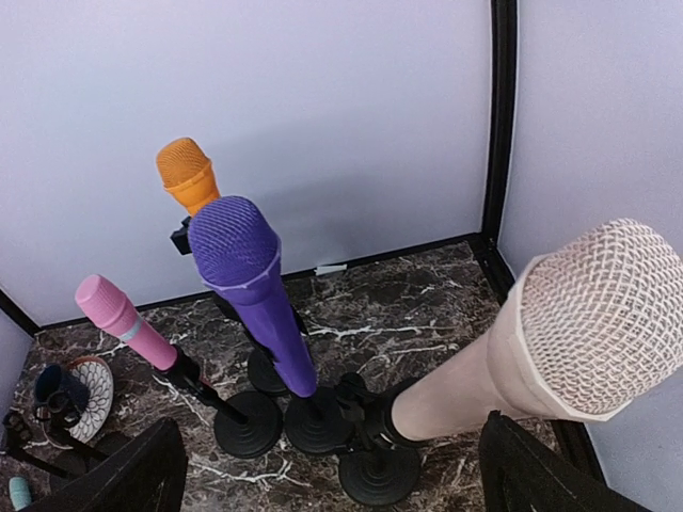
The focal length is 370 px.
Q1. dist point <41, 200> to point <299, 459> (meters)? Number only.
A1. 0.649

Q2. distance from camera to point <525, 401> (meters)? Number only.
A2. 0.082

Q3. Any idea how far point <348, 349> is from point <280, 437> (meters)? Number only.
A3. 0.181

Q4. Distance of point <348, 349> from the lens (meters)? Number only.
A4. 0.583

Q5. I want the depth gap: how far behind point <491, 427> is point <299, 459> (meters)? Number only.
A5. 0.379

